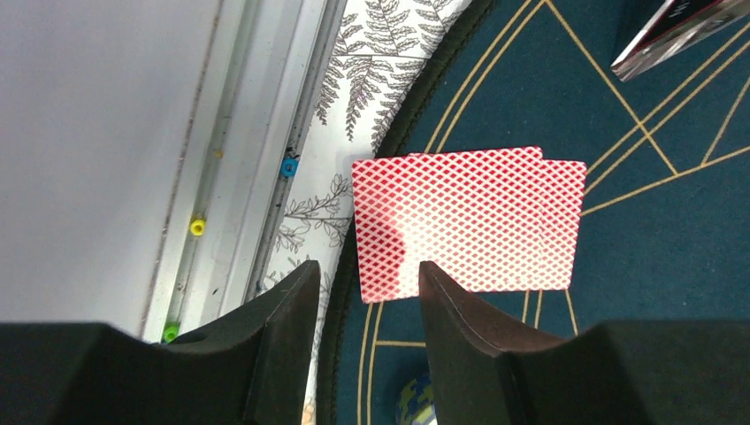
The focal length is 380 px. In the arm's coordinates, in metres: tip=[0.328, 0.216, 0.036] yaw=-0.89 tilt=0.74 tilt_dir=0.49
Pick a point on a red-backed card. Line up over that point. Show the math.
Red-backed card: pixel (448, 205)
Where the gripper would land: (364, 253)
Gap right in the image ≈ 0.038 m
Gap up in the image ≈ 0.020 m
Image right, in the arm's axes = (cos(yaw), sin(yaw)) = (cos(-0.89), sin(-0.89)) = (0.629, -0.777)
Image up, in the arm's axes = (-sin(yaw), cos(yaw)) = (0.777, 0.629)
Move = gap right * image right + gap up * image up = 0.038 * (0.629, -0.777) + 0.020 * (0.777, 0.629) = (0.039, -0.017) m
Target = tip + move = (0.328, 0.216) + (0.039, -0.017) = (0.367, 0.199) m
Length of the move = sqrt(0.039^2 + (-0.017)^2) = 0.043 m
Lined up to begin with (within 0.02 m)? 0.043 >= 0.02, so no
